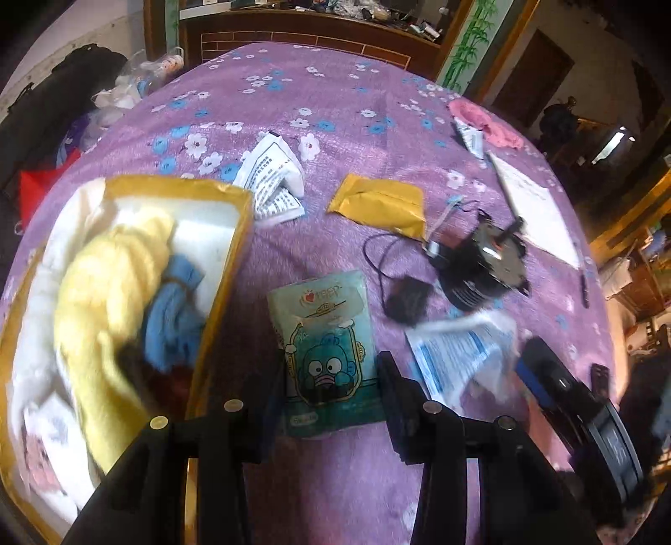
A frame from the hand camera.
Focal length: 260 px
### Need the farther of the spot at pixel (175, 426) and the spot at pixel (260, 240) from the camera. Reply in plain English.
Seen from the camera, of the spot at pixel (175, 426) and the spot at pixel (260, 240) the further one is the spot at pixel (260, 240).

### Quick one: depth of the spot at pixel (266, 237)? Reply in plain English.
From the viewpoint of this photo, the spot at pixel (266, 237) is 18.6 centimeters away.

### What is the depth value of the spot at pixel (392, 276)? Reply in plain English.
The estimated depth of the spot at pixel (392, 276) from the camera is 19.5 centimeters.

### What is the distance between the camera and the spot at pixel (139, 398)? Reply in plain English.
From where the picture was taken, the spot at pixel (139, 398) is about 7.7 centimeters away.

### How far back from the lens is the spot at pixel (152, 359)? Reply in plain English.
The distance between the camera and the spot at pixel (152, 359) comes out to 9.9 centimeters.

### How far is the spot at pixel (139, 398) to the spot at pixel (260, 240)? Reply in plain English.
Straight-line distance, the spot at pixel (139, 398) to the spot at pixel (260, 240): 13.7 centimeters.

